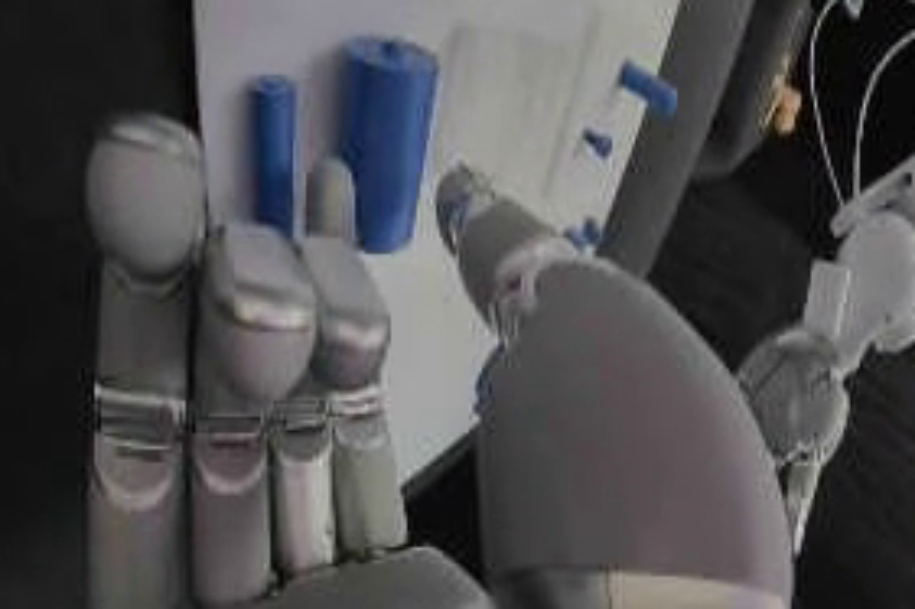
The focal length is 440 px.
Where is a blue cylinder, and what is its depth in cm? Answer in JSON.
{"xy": [385, 83], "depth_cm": 12.9}
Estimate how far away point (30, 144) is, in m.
0.093
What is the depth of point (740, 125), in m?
1.084
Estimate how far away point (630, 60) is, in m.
0.278
